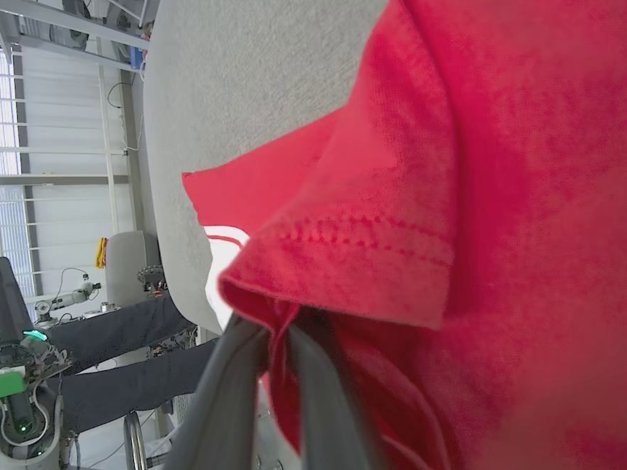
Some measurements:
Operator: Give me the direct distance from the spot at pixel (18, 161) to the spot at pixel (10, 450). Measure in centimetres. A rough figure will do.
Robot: 292 cm
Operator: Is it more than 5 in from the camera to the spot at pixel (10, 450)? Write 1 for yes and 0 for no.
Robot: 1
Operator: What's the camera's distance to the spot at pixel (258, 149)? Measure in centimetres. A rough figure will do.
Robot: 23 cm
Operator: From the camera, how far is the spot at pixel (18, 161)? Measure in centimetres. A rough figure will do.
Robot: 233 cm
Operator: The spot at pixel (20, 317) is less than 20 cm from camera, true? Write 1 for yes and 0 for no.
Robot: 0
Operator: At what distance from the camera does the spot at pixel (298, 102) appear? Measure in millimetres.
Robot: 193 mm
